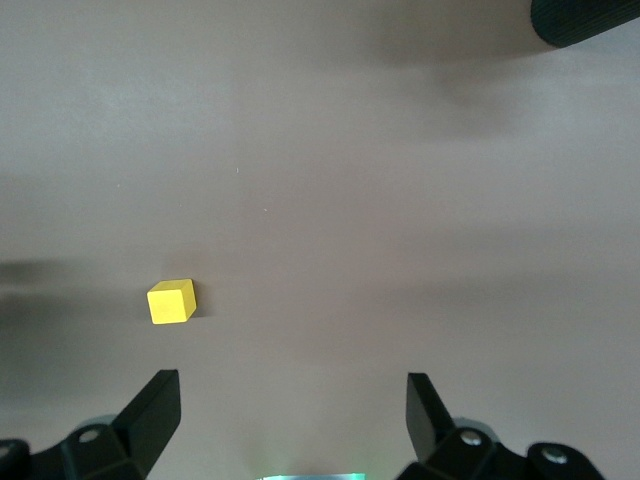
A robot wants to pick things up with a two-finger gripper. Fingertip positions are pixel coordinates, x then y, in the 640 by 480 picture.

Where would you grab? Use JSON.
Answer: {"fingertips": [[148, 309], [202, 297]]}

